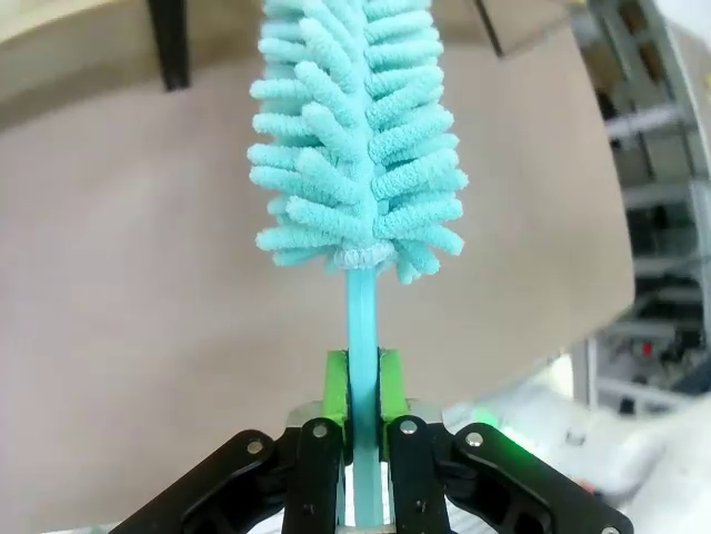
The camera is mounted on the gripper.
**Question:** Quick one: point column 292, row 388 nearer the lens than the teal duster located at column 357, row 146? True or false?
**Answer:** false

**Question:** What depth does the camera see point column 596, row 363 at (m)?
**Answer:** 1.788 m from the camera.

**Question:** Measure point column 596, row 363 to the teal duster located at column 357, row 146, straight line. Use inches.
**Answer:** I get 84.2 in.

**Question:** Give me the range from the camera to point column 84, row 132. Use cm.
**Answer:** Point column 84, row 132 sits about 31.0 cm away.

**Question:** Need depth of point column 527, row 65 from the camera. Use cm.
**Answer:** It's roughly 49.0 cm from the lens.

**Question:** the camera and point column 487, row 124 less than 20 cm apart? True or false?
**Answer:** false

